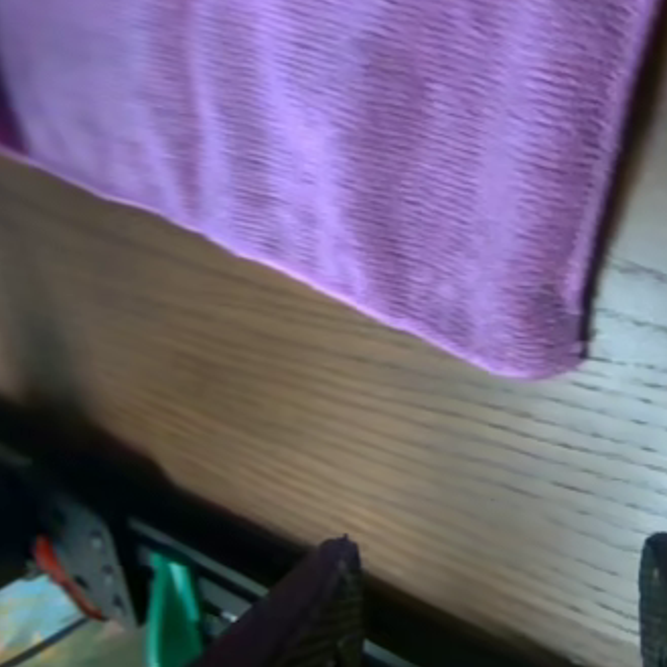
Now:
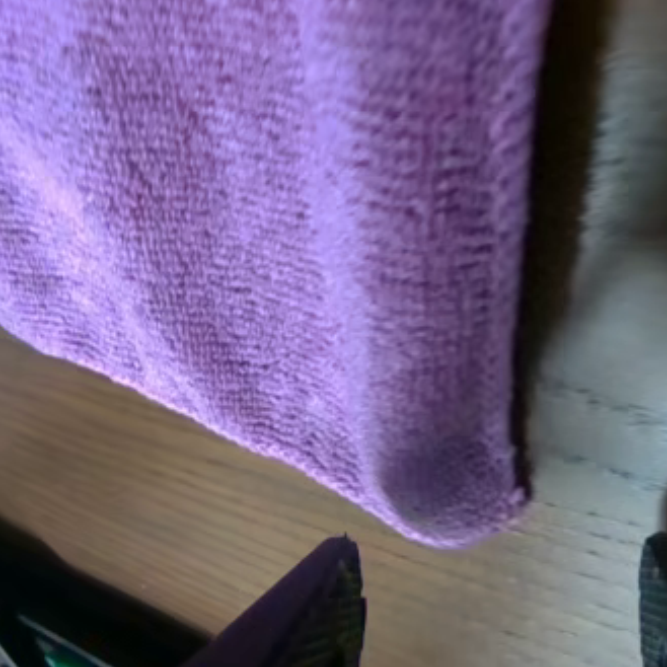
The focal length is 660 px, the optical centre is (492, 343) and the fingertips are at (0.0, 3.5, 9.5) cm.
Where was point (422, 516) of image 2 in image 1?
[511, 351]
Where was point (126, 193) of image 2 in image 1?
[362, 129]
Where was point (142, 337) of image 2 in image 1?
[337, 231]
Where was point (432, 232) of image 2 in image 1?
[569, 140]
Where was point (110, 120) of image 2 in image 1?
[368, 83]
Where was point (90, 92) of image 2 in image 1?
[362, 66]
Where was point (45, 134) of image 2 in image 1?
[316, 91]
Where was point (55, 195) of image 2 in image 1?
[298, 137]
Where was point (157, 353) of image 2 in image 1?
[344, 243]
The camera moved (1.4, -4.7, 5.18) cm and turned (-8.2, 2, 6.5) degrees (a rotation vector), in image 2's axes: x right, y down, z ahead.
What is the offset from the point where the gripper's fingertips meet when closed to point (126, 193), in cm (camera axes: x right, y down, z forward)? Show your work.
In image 1: (362, 129)
Lens distortion: small
With the camera's turn undone = (362, 129) rotated by (8.2, -2, -6.5) degrees = (299, 36)
Shift in x = 299 - 126 = 173 px
Pixels from centre = 299 - 492 = -193 px
Depth = (focal length × move right - pixels from centre × move ahead) / shift = (660 × 1.4 - (-193) × 5.18) / 173 = (924 - (-999.74)) / 173 = 1923.74 / 173 = 11.1 cm
Right of the camera = (x - centre x) × depth / focal length = (126 - 492) × 11.1 / 660 = -6.2 cm
Down from the camera = (y - centre y) × depth / focal length = (193 - 343) × 11.1 / 660 = -2.5 cm
Offset = (right, down, depth) - fingertips = (-6.2, -2.5, 11.1) - (0.0, 3.5, 9.5) = (-6.2, -6.0, 1.6) cm
Between the fingers? no
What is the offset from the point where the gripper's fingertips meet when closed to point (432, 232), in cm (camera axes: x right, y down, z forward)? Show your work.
In image 1: (569, 140)
Lens distortion: small
With the camera's turn undone = (569, 140) rotated by (8.2, -2, -6.5) degrees = (519, 25)
Shift in y = 25 - 232 = -207 px
Pixels from centre = 25 - 343 = -318 px
Depth = (focal length × move down - pixels from centre × move ahead) / shift = (660 × (-4.7) - (-318) × 5.18) / (-207) = (-3102 - (-1647.24)) / (-207) = -1454.76 / (-207) = 7.0 cm
Right of the camera = (x - centre x) × depth / focal length = (432 - 492) × 7.0 / 660 = -0.6 cm
Down from the camera = (y - centre y) × depth / focal length = (232 - 343) × 7.0 / 660 = -1.2 cm
Offset = (right, down, depth) - fingertips = (-0.6, -1.2, 7.0) - (0.0, 3.5, 9.5) = (-0.6, -4.7, -2.5) cm
Between the fingers? no
